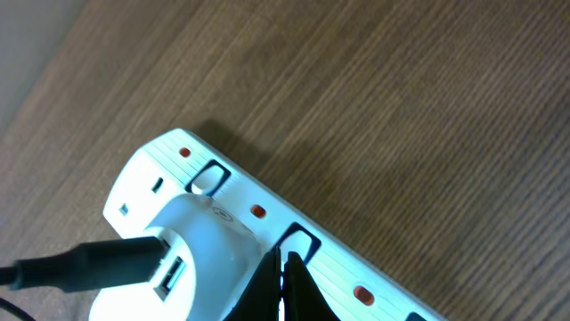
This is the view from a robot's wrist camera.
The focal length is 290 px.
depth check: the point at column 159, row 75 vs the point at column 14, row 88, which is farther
the point at column 14, row 88
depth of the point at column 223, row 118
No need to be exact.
17 cm
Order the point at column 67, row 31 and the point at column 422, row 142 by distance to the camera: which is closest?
the point at column 422, row 142
